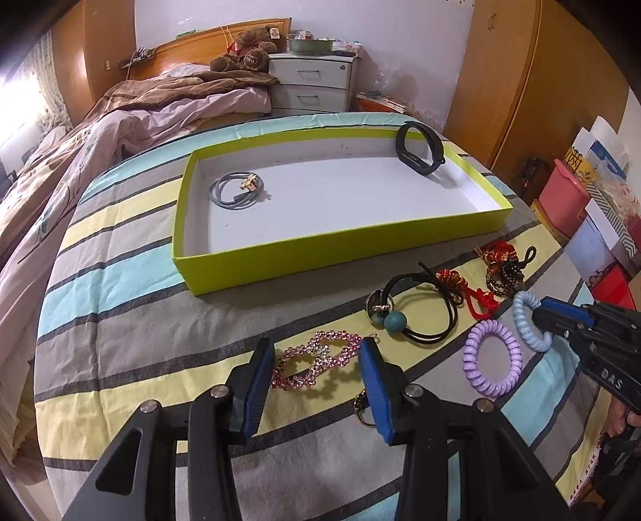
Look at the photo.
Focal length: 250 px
Measure how far the striped bedspread at (160, 320) and the surface at (351, 304) are from each other. (Unit: centimetres) Use a full sentence.
The estimated distance from the surface at (351, 304) to the striped bedspread at (160, 320) is 11.9 centimeters.
How far off is the surface at (164, 199) from the surface at (439, 139) (centimetres)? Use a full sentence.
Measured in 3D, the distance from the surface at (439, 139) to the surface at (164, 199) is 28.9 centimeters.
Say the depth of the striped bedspread at (160, 320). (Unit: centimetres) Use a full sentence.
The distance from the camera to the striped bedspread at (160, 320) comes out to 12.8 centimeters.
camera to the surface at (351, 304) distance pls
(Unit: centimetres) Use a full sentence.
From the viewpoint of this photo, the surface at (351, 304) is 14.6 centimeters away.
Based on this photo, what's the distance between the surface at (210, 138) and the surface at (426, 202) (centimetres)? Use a full sentence.
The distance of the surface at (210, 138) from the surface at (426, 202) is about 28.1 centimeters.
Order the surface at (210, 138) and the surface at (195, 191) by distance to the camera: which is closest? Use a full sentence.
Out of the surface at (210, 138) and the surface at (195, 191), closest to the camera is the surface at (195, 191).
Which object has the greater depth, the surface at (406, 356) or the surface at (439, 139)? Use a full sentence.
Comparing the surface at (406, 356) with the surface at (439, 139), the object at greater depth is the surface at (439, 139).
